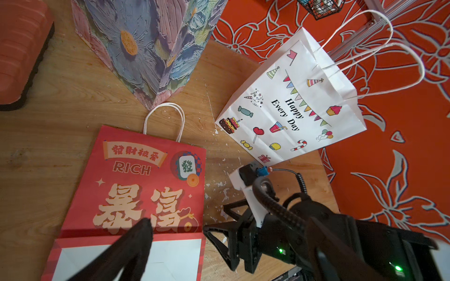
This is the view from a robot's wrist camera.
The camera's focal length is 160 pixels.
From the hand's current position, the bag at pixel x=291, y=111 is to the right.
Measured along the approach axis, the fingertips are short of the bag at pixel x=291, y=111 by twenty-seven centimetres.
